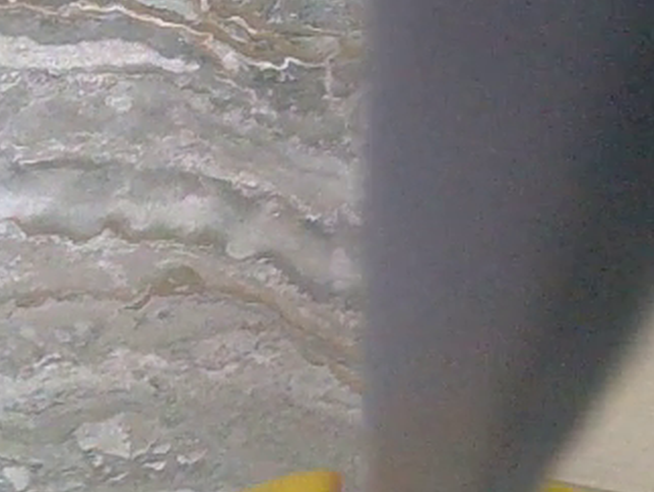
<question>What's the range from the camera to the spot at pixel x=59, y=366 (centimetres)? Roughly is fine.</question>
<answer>16 centimetres</answer>
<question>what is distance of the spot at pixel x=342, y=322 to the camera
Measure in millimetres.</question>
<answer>159 millimetres</answer>
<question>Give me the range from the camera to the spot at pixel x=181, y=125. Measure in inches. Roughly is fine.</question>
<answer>8 inches</answer>
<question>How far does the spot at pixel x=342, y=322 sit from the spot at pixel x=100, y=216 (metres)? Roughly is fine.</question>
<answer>0.06 metres</answer>
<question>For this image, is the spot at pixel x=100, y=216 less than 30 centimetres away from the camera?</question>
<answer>Yes</answer>
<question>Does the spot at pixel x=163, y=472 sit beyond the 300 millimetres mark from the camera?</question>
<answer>No</answer>
